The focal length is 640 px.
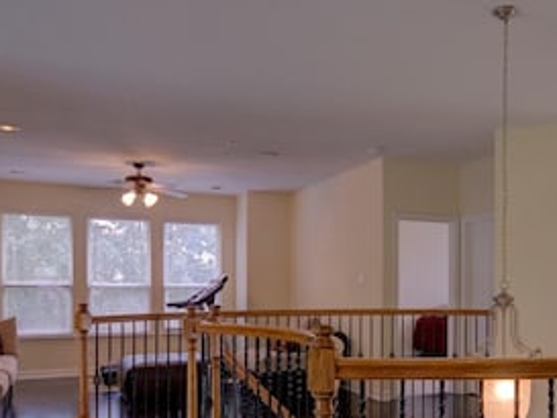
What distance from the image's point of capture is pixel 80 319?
457cm

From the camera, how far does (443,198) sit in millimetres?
7549

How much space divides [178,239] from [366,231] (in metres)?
3.73

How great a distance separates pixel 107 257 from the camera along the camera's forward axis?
990cm

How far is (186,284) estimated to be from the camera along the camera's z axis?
406 inches

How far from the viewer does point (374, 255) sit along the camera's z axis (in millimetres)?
7440

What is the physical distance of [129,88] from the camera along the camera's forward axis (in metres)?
4.99

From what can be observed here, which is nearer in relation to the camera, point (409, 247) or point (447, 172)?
point (447, 172)

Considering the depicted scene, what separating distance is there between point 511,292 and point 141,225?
6041mm

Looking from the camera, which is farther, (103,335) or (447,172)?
(103,335)

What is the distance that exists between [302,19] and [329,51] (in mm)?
516

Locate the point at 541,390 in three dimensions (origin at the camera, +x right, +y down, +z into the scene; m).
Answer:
(2.34, 1.60, 5.27)

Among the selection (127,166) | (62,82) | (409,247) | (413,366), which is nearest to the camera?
(413,366)

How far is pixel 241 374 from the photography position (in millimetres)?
4229

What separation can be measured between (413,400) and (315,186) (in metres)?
3.55

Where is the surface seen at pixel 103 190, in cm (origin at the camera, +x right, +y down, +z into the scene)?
(-254, -21, 991)

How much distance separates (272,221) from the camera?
10.0 m

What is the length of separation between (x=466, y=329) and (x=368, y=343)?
3.92 ft

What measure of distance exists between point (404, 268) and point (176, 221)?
3.65m

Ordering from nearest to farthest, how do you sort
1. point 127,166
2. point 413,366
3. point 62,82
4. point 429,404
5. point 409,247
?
point 413,366
point 62,82
point 429,404
point 127,166
point 409,247

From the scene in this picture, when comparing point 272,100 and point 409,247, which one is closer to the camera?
point 272,100

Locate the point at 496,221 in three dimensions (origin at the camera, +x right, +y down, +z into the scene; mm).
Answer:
(2140, 124, 6052)

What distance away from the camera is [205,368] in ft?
13.3
